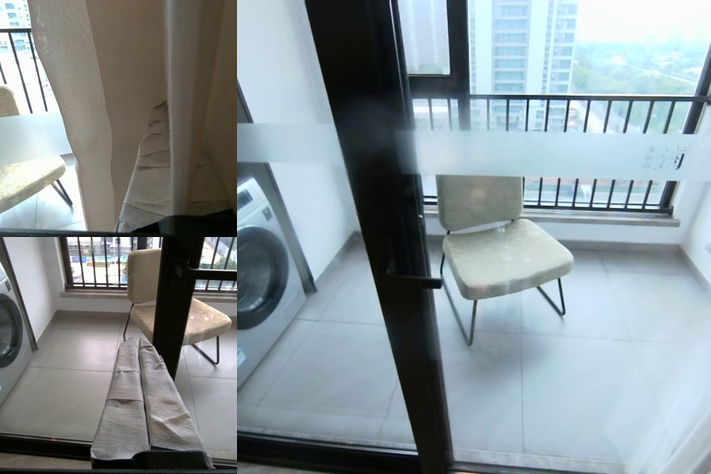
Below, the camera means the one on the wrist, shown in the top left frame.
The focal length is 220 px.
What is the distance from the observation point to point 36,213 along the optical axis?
1554mm

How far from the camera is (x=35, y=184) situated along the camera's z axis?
1305 mm

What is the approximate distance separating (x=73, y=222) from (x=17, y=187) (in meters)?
0.437

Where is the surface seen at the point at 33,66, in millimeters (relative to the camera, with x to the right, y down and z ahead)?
(-649, -402, 1797)

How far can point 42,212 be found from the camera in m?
1.557

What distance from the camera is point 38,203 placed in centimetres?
161.2

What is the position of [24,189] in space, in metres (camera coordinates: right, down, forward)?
(-0.509, 0.389, 1.274)

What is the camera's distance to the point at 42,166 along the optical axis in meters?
1.370

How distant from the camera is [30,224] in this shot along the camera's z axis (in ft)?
4.890

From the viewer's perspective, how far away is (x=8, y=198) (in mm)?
1232

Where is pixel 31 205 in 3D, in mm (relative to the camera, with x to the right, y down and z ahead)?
(-594, 609, 1609)

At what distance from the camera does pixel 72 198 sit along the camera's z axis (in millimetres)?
1605

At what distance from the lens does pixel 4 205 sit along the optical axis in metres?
1.222
